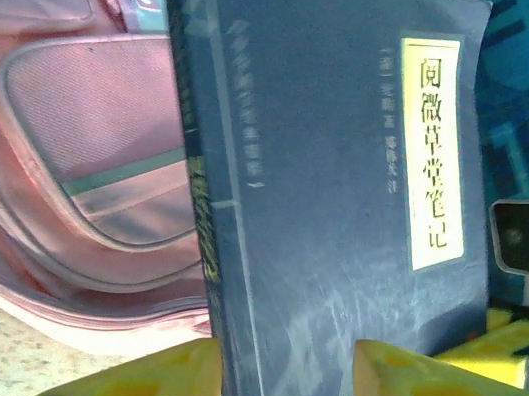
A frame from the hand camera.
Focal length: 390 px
Q1. After a 9 centimetres push forward along its pointing axis, is the end effector still shy of the bag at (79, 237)?
A1. Yes

Q2. After a 8.2 centimetres push forward along its pointing axis, is the end effector still shy of the cover at (339, 207)?
A2. No

Q3. How far should you strafe to line up with the cover at (339, 207)?
A3. Right: 1.9 centimetres

